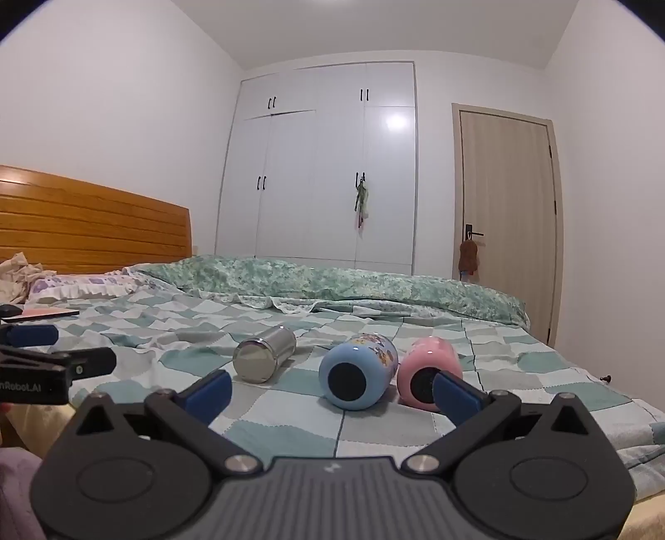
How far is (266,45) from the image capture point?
6.974 feet

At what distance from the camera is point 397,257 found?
7.339 feet

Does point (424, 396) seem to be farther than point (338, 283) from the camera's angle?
No

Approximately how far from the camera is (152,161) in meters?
1.740

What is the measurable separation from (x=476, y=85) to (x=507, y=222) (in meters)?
1.257

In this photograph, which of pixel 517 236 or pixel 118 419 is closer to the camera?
pixel 118 419

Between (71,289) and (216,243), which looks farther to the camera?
(216,243)

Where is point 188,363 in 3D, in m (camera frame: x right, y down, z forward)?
(-0.226, 0.099, 0.436)

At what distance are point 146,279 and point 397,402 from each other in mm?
1306

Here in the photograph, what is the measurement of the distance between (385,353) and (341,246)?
6.640ft

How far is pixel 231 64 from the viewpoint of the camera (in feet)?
7.459

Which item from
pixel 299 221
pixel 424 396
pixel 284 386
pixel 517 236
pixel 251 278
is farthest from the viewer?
pixel 299 221

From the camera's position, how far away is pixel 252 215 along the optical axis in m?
2.514

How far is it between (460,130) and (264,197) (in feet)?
5.650

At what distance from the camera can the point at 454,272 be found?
7.035 feet

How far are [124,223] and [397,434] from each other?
1925 millimetres

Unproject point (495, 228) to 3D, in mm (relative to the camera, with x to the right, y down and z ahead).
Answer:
(1202, -533, 2050)

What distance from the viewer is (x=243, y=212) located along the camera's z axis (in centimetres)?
253.6

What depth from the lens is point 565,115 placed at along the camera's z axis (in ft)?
5.293

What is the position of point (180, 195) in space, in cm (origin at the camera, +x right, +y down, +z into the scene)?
(-120.1, -81.5, 209.4)

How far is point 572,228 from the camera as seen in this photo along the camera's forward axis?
1.793 metres

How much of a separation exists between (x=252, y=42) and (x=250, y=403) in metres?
3.117

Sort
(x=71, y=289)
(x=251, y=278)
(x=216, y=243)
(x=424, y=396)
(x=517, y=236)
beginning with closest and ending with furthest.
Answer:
(x=424, y=396) → (x=71, y=289) → (x=251, y=278) → (x=517, y=236) → (x=216, y=243)
